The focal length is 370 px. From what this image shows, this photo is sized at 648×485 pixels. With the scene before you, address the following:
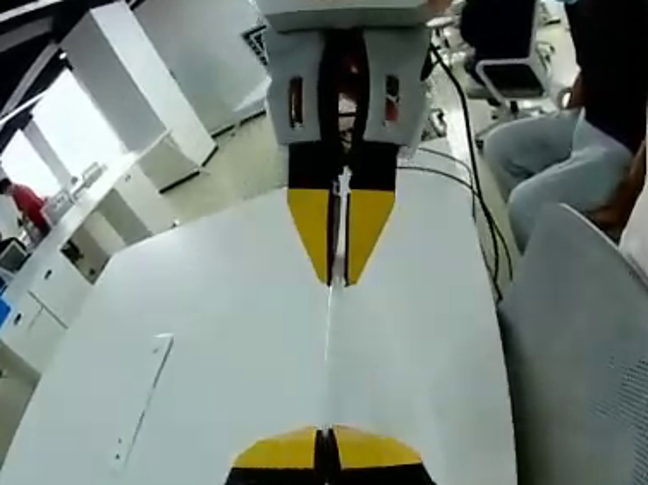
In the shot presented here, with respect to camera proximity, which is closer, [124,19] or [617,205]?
[617,205]

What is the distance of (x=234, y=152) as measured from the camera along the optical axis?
414.4 centimetres

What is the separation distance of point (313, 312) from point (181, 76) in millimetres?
5065

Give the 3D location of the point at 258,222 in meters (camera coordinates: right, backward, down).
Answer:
(-0.154, -0.848, -0.047)

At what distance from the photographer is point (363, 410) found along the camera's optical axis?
391 mm

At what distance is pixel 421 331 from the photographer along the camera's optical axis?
17.32 inches

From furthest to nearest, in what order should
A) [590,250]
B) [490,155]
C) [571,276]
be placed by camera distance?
[490,155] → [571,276] → [590,250]

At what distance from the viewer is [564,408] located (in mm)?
245

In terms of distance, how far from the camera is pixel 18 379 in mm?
2099

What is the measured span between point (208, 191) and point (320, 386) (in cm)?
333.6

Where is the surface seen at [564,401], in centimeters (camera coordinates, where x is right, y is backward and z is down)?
(21.5, -24.9, 13.8)

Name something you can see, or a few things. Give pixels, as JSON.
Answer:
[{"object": "clear zip bag", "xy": [330, 353]}]

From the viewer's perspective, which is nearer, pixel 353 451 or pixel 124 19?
pixel 353 451

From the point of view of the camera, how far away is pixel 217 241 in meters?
0.874

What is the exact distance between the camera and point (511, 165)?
3.178ft

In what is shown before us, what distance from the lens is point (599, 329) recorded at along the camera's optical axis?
0.226 m

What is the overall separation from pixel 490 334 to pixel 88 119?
5689mm

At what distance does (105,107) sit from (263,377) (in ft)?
14.545
